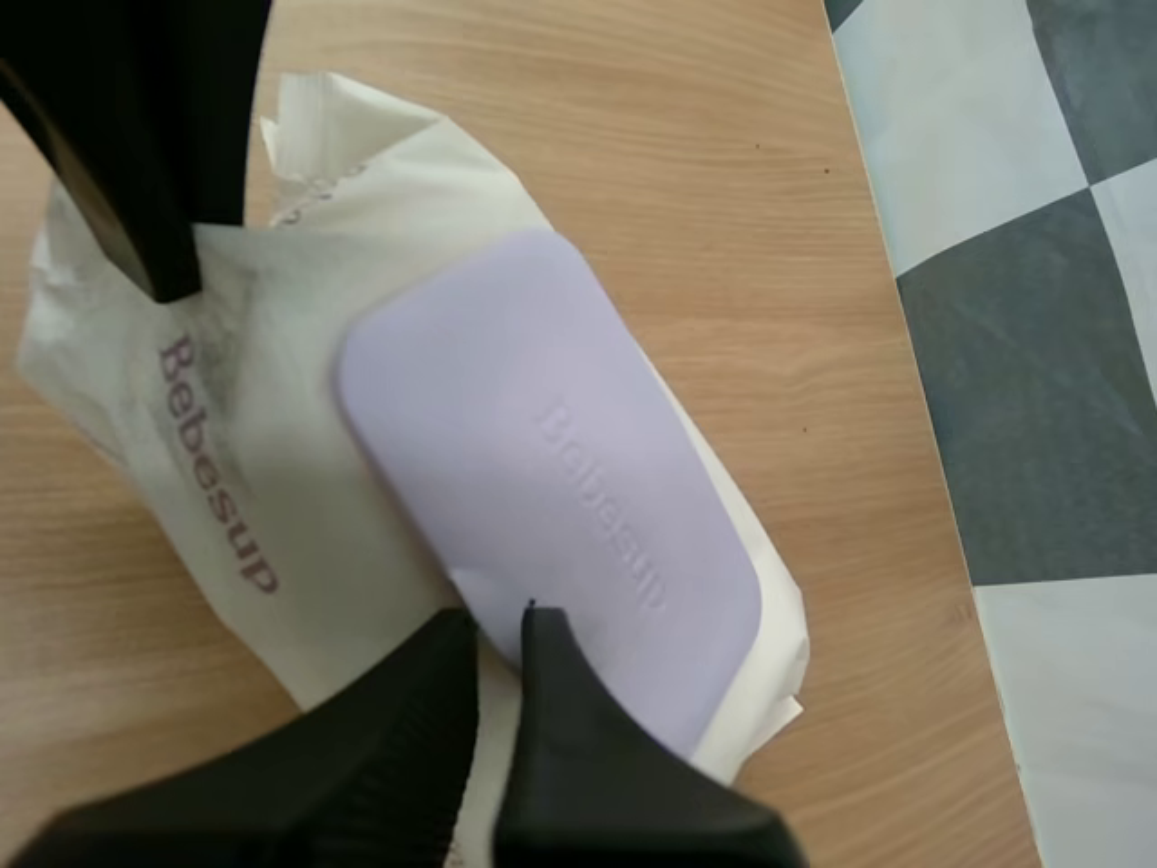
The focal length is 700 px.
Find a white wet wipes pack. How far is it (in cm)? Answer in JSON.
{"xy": [226, 398], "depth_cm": 10.5}
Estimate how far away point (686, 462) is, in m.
0.143
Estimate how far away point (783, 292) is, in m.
0.308
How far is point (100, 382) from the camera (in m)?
0.110
